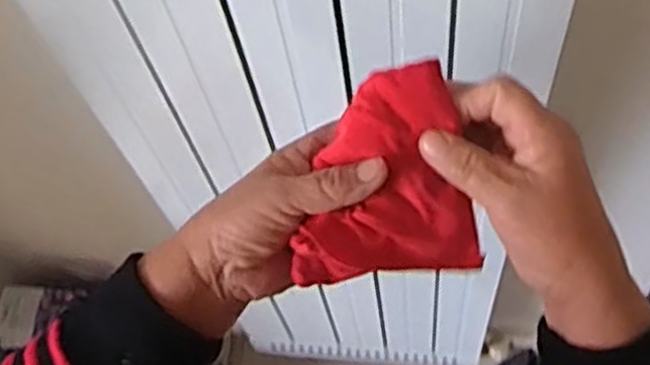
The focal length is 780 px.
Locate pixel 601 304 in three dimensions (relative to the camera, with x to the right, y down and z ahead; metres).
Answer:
(0.142, 0.063, 0.397)

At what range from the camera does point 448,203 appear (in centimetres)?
44.7

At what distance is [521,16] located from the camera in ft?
1.72

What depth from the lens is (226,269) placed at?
450 millimetres

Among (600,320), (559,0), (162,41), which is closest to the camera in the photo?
(600,320)

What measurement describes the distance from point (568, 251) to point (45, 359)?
1.009ft

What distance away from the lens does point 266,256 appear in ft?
1.47

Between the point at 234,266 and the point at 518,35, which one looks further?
the point at 518,35

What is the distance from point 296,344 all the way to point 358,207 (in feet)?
3.26

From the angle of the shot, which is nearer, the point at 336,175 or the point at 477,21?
the point at 336,175

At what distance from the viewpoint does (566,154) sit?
1.330 feet

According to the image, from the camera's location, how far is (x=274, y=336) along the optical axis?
1.41 metres

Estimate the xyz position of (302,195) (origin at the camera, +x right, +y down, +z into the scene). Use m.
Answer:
(-0.012, 0.007, 0.436)

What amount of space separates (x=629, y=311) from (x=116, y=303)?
29.0 centimetres

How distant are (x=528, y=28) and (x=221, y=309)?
27.9 cm

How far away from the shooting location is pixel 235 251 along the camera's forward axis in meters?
0.45

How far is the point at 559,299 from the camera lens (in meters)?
0.41

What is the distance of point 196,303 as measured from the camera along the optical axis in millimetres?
453

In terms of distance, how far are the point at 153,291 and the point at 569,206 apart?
23.5cm

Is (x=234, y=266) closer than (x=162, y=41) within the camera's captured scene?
Yes

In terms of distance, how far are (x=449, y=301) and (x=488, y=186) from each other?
0.78 m

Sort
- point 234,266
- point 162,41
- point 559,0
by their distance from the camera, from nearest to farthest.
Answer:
point 234,266, point 559,0, point 162,41

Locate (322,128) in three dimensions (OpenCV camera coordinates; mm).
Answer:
(-1, -33, 480)
